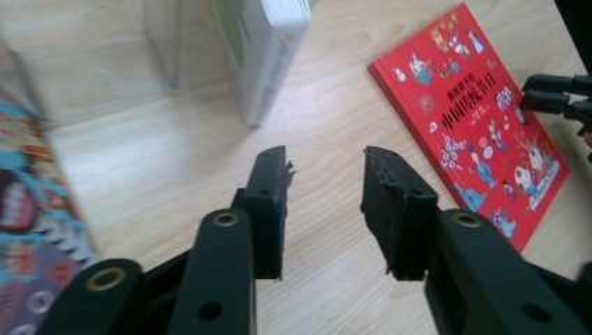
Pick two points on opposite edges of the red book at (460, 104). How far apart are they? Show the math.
True span ≈ 24.6 cm
Edge pixels: (414, 34), (539, 223)
Apparent span = √((539 − 414)² + (223 − 34)²) = 227 px
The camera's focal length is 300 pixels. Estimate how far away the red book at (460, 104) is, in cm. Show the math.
Distance = focal length × true span ÷ apparent span = 300 × 24.6 ÷ 227 = 32.5 cm
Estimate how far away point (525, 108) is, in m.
0.353
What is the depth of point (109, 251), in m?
0.183
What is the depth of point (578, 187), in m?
0.387
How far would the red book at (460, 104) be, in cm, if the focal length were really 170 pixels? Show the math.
Distance = focal length × true span ÷ apparent span = 170 × 24.6 ÷ 227 = 18.4 cm
